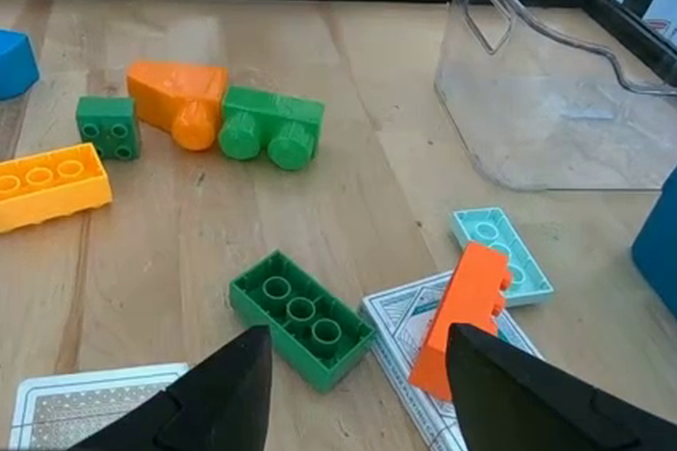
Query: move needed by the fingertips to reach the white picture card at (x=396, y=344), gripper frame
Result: right 2.8 centimetres, down 6.4 centimetres, forward 10.9 centimetres
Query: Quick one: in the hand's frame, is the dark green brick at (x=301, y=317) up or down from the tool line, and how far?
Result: down 5.6 centimetres
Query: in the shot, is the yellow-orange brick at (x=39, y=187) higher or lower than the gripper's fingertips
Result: higher
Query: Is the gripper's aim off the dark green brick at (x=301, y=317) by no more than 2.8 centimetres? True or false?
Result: false
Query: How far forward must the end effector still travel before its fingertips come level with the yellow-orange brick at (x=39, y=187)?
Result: 16.5 centimetres
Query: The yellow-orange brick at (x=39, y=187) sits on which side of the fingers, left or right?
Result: left
